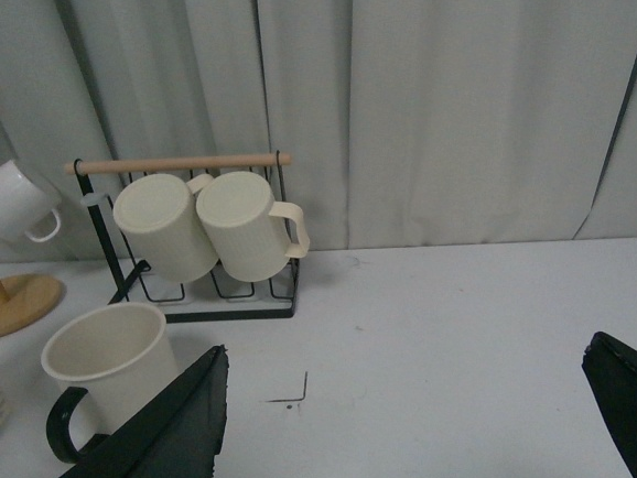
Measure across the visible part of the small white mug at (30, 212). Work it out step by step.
Actual size ~ 8.0 cm
Edges: (30, 171), (30, 238)
Size in the image = 238 - 171 = 67 px
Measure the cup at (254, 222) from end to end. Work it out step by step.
Actual size ~ 11.6 cm
Edges: (229, 173), (278, 270)
Size in the image = sqrt((278 - 229)**2 + (270 - 173)**2) = 109 px
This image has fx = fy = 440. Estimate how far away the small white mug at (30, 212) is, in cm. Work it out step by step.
Distance from the camera = focal length * actual size / size in the image = 440 * 8.0 / 67 = 52.5 cm
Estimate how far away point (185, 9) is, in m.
0.453
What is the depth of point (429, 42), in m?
0.469
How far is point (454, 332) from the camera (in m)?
0.493
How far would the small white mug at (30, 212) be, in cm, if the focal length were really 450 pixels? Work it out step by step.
Distance from the camera = focal length * actual size / size in the image = 450 * 8.0 / 67 = 53.7 cm
